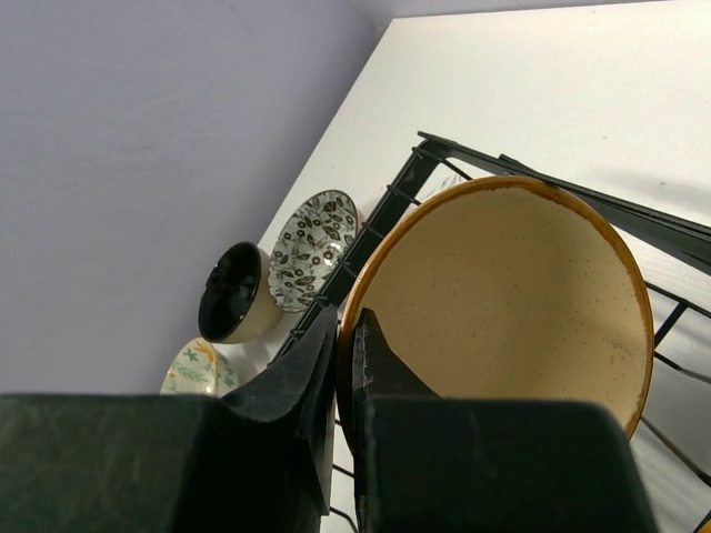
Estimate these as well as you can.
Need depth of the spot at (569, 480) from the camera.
Maybe 2.9 centimetres.
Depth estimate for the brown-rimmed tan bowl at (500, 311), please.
Approximately 16.0 centimetres.
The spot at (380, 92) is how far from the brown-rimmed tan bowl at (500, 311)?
Somewhere around 40.9 centimetres.
